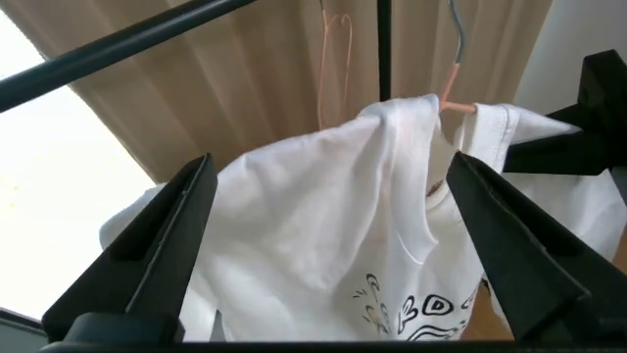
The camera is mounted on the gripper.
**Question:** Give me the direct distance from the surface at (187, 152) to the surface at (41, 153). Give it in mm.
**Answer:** 241 millimetres

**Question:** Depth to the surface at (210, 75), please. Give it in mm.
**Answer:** 577 millimetres

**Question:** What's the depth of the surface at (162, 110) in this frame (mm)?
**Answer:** 570 millimetres

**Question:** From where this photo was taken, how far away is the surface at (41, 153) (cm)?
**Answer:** 55.6 centimetres

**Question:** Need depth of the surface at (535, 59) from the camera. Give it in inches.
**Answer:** 49.5 inches

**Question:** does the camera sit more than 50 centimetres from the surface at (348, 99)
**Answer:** Yes

